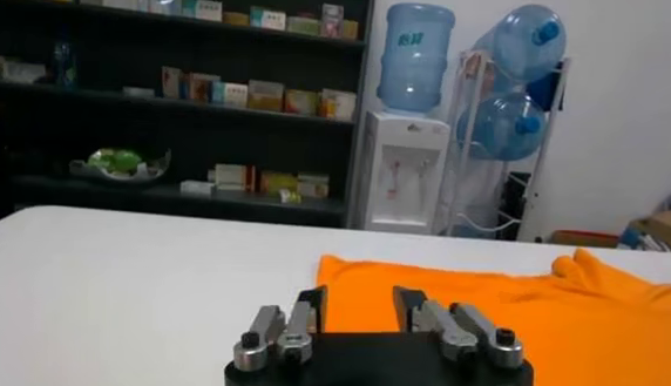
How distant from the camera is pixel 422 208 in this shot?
5.318ft

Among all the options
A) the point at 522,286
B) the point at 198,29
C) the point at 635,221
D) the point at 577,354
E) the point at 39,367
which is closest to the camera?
the point at 39,367

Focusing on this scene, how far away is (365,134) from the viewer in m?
1.71

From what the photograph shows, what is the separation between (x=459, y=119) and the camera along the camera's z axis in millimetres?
1763

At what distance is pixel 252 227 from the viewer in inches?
22.64

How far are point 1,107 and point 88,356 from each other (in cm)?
149.1

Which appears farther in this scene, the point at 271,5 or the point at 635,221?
the point at 635,221

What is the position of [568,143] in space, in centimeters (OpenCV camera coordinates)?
(120.0, -25.4, 194.4)

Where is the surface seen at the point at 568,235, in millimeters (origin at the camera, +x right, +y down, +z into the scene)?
(1277, 231, 2055)

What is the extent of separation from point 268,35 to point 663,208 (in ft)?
7.50

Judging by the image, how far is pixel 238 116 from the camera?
5.904 ft

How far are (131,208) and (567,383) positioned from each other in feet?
6.17

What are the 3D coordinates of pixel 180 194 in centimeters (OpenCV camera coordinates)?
(-64.9, 0.6, 162.9)

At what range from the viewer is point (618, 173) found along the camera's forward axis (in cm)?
200.5

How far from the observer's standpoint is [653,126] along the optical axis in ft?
6.34

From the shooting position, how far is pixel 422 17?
4.715 ft

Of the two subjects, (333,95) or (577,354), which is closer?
(577,354)

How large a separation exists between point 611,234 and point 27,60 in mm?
3034

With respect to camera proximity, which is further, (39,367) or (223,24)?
(223,24)

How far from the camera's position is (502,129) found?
149.7cm

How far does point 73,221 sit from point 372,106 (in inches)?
56.69

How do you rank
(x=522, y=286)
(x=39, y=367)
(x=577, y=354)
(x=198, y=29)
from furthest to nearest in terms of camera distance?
(x=198, y=29), (x=522, y=286), (x=577, y=354), (x=39, y=367)

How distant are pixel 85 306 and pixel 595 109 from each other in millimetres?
2236
